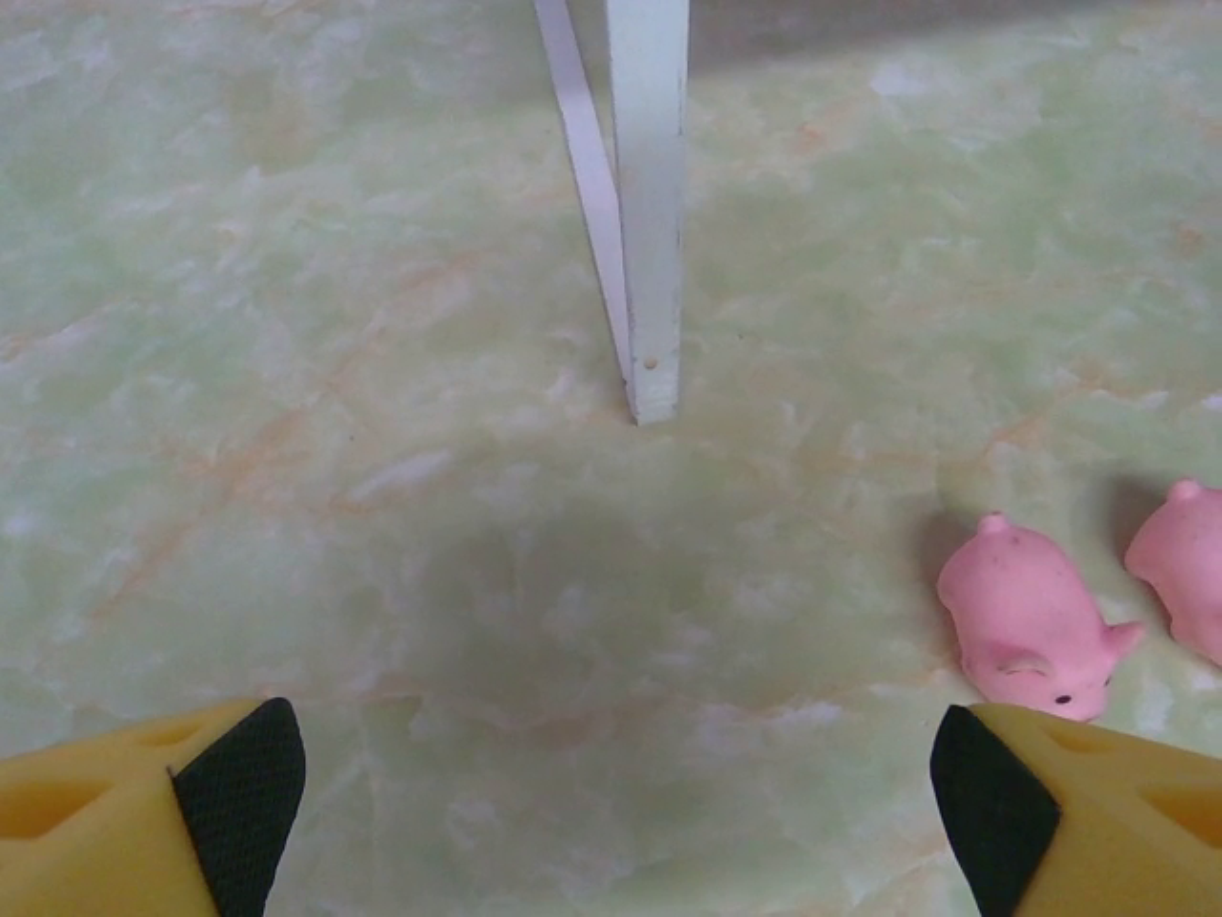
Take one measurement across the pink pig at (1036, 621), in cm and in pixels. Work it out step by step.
Actual size ≈ 3.4 cm
Edge pixels: (976, 686), (1079, 576)
Size in the image = √((1079 - 976)² + (686 - 576)²) = 151 px
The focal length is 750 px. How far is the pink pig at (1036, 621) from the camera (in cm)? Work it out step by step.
Distance = focal length · actual size / size in the image = 750 · 3.4 / 151 = 16.9 cm
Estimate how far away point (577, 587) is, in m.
0.20
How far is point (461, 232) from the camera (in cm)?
24.5
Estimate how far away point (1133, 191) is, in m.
0.24
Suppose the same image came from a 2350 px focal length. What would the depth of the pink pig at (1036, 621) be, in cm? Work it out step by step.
Distance = focal length · actual size / size in the image = 2350 · 3.4 / 151 = 52.9 cm
